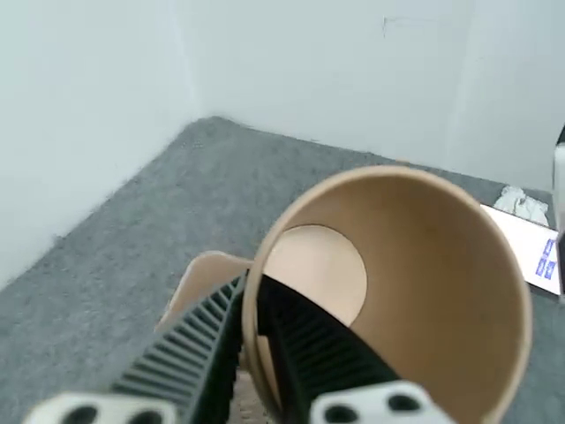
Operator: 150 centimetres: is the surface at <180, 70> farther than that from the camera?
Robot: No
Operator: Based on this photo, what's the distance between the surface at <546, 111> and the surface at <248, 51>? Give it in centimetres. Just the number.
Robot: 43.3
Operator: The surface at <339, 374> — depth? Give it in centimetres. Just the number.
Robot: 8.5
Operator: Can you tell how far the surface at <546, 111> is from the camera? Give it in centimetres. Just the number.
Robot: 52.9
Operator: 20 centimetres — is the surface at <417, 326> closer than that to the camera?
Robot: Yes
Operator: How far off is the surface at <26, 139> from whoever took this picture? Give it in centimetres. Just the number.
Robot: 49.7
